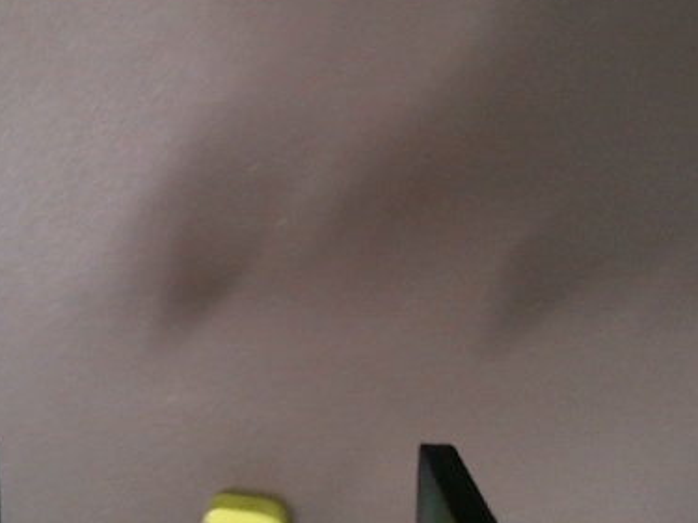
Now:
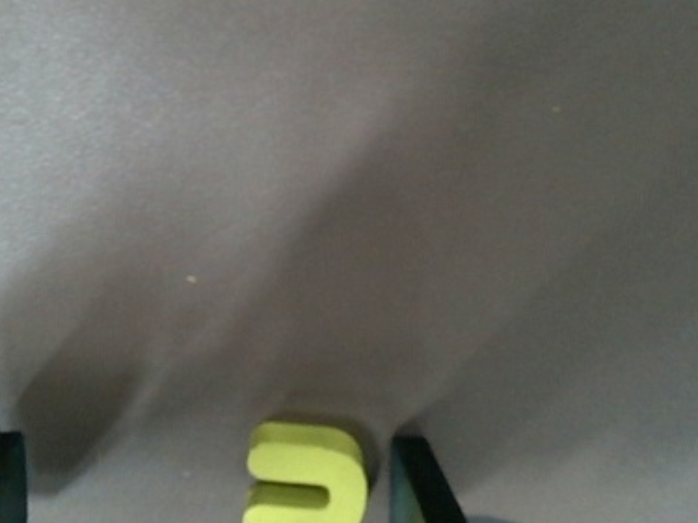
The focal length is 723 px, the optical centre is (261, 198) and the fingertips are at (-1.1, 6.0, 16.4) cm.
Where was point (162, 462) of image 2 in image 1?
[137, 508]
